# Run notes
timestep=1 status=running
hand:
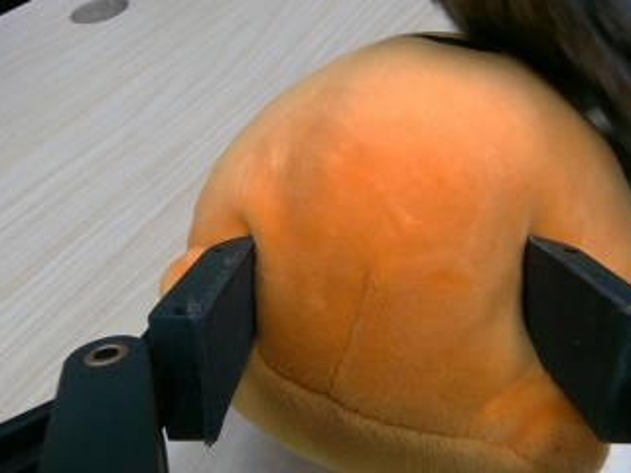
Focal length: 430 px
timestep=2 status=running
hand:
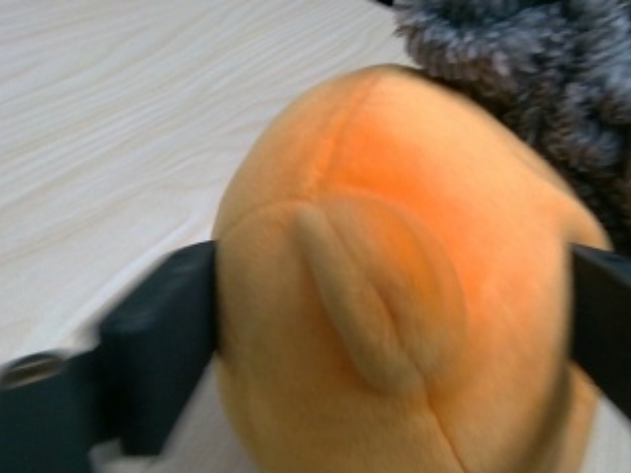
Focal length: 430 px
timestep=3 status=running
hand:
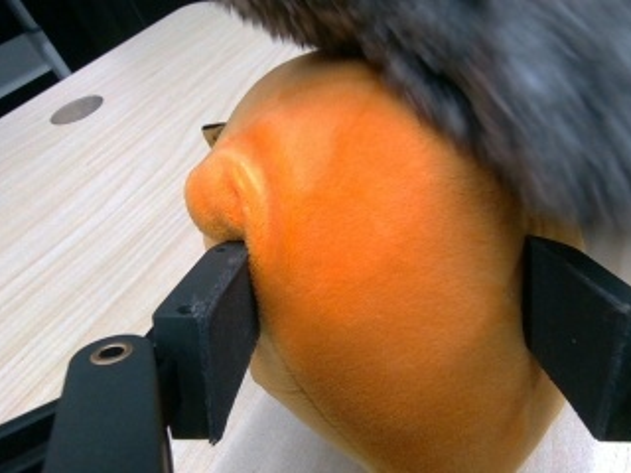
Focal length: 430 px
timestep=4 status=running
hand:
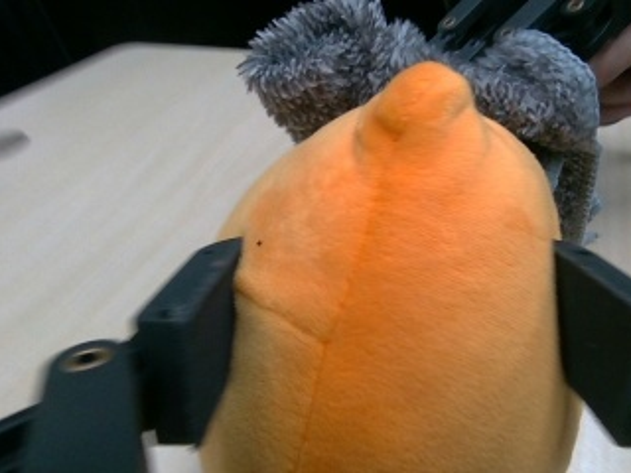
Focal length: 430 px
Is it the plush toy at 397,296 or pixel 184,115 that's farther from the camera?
pixel 184,115
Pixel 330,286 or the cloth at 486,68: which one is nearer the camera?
pixel 330,286
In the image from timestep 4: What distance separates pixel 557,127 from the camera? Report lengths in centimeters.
roughly 12.4 cm
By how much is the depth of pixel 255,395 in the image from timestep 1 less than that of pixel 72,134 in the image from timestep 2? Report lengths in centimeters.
12.8 cm
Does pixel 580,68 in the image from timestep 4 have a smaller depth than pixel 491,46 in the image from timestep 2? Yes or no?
no
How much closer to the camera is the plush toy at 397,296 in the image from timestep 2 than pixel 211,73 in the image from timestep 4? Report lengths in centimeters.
39.5 cm
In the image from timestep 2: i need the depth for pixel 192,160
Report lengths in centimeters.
roughly 22.4 cm
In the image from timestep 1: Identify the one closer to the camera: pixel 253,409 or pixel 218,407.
pixel 218,407
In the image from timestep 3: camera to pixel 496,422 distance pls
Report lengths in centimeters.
roughly 8.5 cm
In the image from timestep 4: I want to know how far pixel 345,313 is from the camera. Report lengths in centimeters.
roughly 7.5 cm
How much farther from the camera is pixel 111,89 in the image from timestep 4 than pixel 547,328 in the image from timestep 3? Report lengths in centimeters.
38.0 cm
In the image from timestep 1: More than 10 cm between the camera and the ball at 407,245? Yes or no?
no
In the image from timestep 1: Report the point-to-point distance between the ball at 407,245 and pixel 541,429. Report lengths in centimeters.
roughly 4.3 cm
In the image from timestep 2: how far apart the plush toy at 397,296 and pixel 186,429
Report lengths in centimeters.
roughly 10.5 cm
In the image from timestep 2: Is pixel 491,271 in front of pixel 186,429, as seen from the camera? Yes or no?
yes
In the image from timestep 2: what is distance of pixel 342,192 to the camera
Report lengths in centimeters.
roughly 7.4 cm
